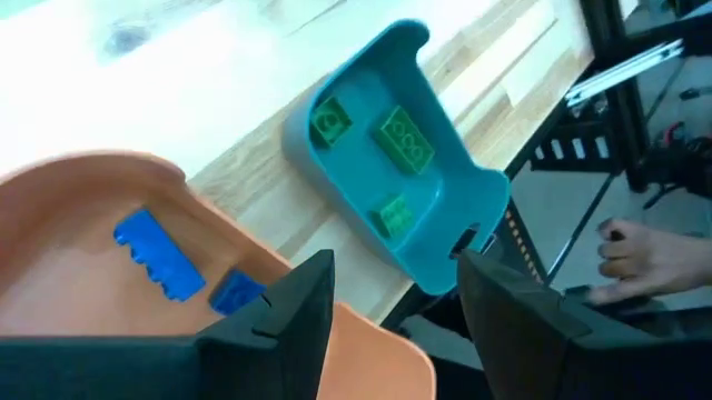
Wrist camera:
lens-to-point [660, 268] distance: 0.393 metres
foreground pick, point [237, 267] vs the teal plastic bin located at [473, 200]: point [237, 267]
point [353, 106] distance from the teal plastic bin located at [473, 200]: 0.157 metres
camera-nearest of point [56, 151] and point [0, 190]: point [0, 190]
